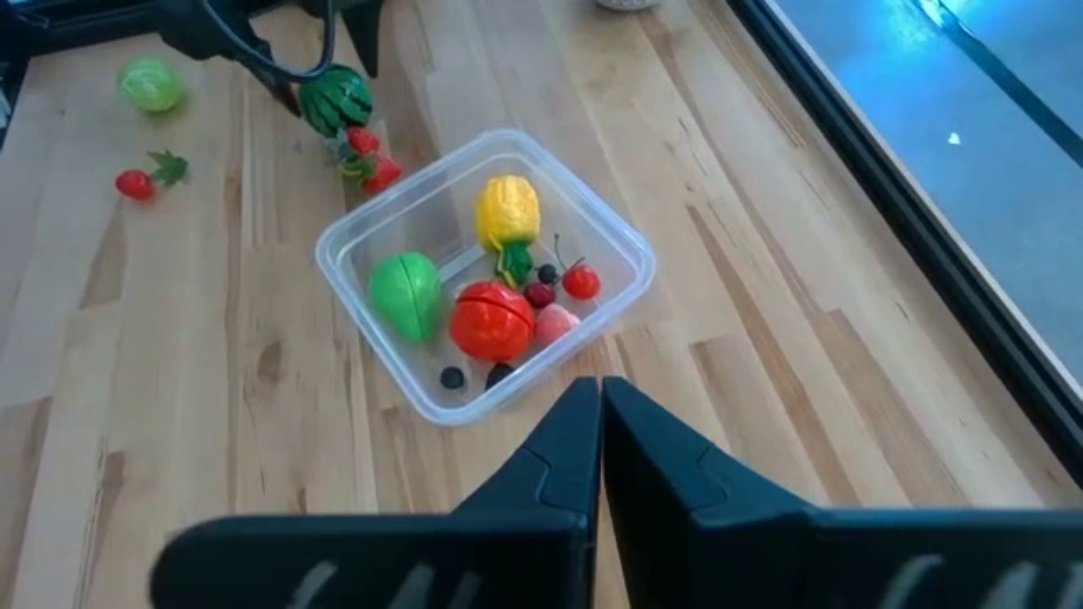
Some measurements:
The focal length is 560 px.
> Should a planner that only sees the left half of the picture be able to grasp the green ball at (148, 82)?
yes
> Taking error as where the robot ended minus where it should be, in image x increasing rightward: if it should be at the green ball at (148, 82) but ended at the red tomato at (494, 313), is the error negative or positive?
positive
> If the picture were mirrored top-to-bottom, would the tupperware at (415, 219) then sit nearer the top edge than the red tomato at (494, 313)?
no
